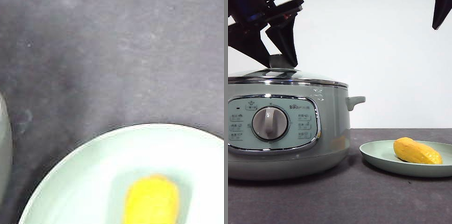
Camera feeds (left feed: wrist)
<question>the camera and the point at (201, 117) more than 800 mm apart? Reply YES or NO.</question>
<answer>NO.</answer>
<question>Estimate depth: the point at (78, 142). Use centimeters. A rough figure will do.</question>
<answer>Around 41 cm.</answer>
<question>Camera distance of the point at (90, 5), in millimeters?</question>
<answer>Around 486 mm.</answer>
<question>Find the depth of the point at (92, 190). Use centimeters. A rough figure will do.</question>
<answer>Around 38 cm.</answer>
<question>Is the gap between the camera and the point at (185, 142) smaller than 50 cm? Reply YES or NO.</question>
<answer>YES.</answer>
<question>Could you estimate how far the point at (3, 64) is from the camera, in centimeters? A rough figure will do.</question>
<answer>Around 47 cm.</answer>
